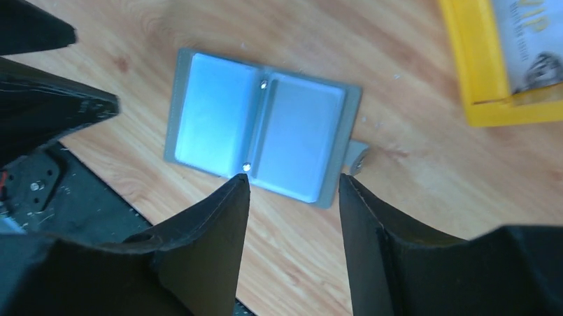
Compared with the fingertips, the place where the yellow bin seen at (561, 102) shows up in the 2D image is higher.
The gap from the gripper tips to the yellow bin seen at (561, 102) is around 6.0 inches.
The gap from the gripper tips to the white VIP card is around 7.9 inches.
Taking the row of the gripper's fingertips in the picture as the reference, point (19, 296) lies below it.
